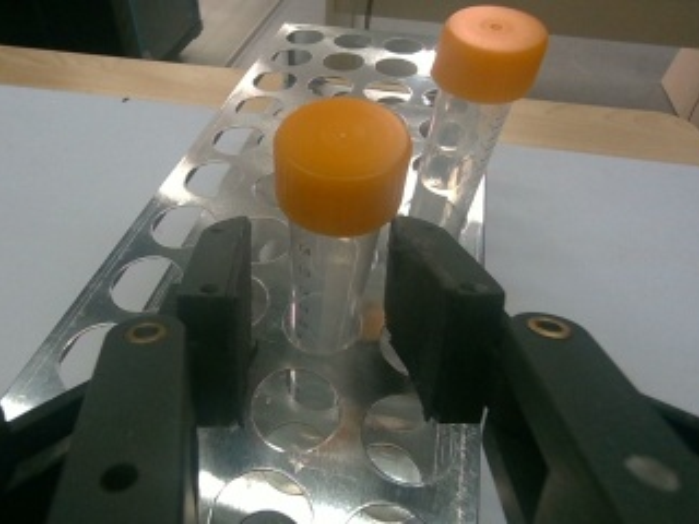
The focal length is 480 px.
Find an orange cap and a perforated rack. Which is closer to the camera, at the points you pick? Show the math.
Orange cap: pixel (341, 140), depth ≈ 6.9 cm
Perforated rack: pixel (335, 457), depth ≈ 9.4 cm
Depths: 6.9 < 9.4
Closer: orange cap
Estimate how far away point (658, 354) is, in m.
0.194
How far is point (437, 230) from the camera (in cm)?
9.1
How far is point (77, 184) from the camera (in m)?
0.274
